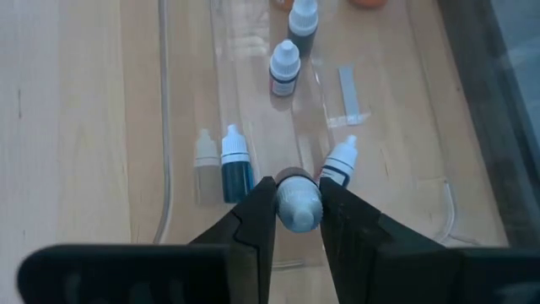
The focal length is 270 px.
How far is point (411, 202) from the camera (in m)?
0.17
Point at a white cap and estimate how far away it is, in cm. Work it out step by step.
Location: (285, 56)
Opposite edges: (270, 60), (299, 60)
Size in the image = 299 - 270 = 29 px
Physical size ~ 1.5 cm
Distance = focal length * physical size / size in the image = 270 * 1.5 / 29 = 14.0 cm
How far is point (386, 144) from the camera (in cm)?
17.6
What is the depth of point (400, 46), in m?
0.19
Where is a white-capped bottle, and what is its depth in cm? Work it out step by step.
Location: (338, 168)
Opposite edges: (328, 155), (354, 165)
Size in the image = sqrt((354 - 328)**2 + (165 - 155)**2) = 28 px
Physical size ~ 1.6 cm
Distance = focal length * physical size / size in the image = 270 * 1.6 / 28 = 15.4 cm
